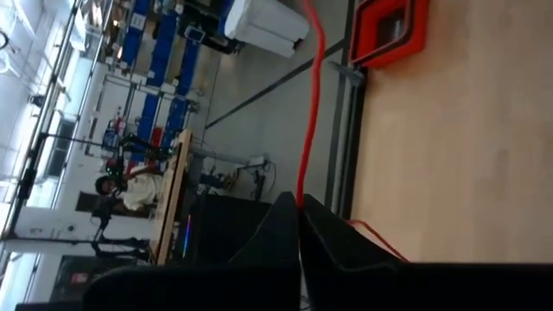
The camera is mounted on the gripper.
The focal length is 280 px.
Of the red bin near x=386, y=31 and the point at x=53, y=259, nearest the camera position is the red bin near x=386, y=31.
